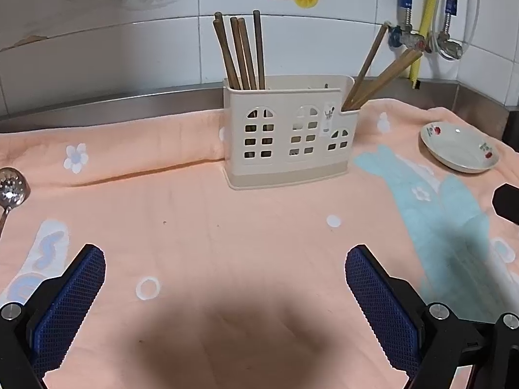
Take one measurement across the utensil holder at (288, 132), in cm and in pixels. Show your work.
Actual size ≈ 15.5 cm
Edges: (289, 75), (293, 183)
Size in pixels = √((293 - 289)² + (183 - 75)²) = 108 px
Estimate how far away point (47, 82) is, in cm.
39.4
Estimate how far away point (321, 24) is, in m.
0.451
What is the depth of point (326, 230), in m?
0.343
